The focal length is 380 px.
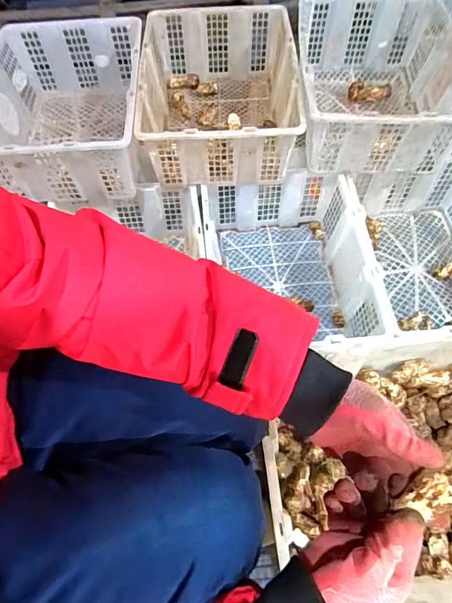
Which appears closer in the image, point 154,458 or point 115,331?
point 115,331

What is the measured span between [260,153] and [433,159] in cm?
37.6

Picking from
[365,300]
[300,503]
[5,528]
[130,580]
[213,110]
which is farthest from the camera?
[213,110]

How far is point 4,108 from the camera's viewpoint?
3.472 ft

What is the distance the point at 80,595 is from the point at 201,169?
2.646 feet

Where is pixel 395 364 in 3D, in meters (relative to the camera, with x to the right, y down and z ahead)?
(0.270, 0.101, 0.608)

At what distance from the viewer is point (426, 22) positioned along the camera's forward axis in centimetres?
101.5

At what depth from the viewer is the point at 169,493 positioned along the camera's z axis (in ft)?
0.99

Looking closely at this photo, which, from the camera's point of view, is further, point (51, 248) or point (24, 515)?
point (24, 515)

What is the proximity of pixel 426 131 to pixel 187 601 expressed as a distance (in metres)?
0.89

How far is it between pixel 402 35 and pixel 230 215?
629 millimetres

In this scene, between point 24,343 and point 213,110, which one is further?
point 213,110

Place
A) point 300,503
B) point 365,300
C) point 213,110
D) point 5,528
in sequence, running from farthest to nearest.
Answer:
point 213,110
point 365,300
point 300,503
point 5,528

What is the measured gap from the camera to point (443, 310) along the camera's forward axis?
2.979 feet

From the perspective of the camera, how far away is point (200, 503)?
0.971ft

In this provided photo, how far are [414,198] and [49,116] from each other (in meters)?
1.03

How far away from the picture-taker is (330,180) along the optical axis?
954mm

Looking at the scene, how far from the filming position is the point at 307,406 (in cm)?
31.7

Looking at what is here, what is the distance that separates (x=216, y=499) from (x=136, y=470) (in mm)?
79

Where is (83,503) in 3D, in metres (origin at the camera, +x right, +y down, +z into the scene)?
(-0.121, 0.172, 0.311)

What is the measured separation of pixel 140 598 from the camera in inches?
11.05

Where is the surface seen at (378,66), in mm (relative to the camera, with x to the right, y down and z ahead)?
(414, -636, 1100)

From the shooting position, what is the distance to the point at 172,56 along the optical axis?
1121 mm
